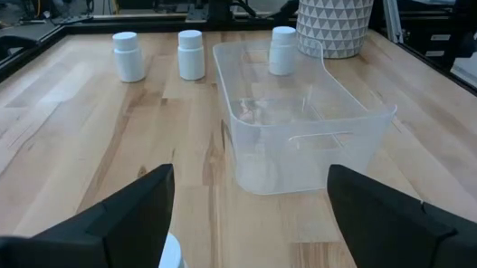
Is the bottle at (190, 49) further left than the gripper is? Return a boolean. true
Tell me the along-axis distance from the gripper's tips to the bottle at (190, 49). approx. 38.9 cm
